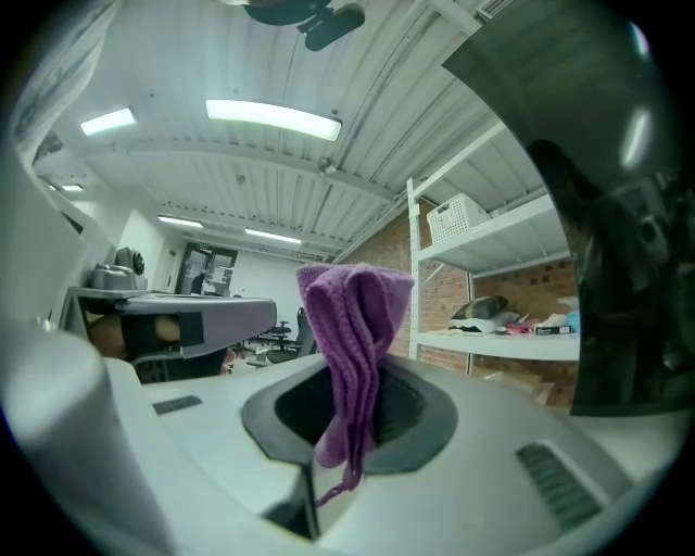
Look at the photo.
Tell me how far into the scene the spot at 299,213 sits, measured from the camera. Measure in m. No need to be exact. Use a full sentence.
From where the picture was taken, the spot at 299,213 is about 3.04 meters away.
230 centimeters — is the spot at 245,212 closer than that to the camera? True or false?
false
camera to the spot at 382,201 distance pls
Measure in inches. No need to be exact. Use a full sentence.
Measured from the camera, the spot at 382,201 is 87 inches away.
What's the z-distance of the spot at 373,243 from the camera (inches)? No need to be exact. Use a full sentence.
Relative to the camera, the spot at 373,243 sits at a depth of 112 inches.
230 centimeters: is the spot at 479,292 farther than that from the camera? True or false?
false
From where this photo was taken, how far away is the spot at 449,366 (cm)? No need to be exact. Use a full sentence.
In camera coordinates, the spot at 449,366 has a depth of 113 centimeters.
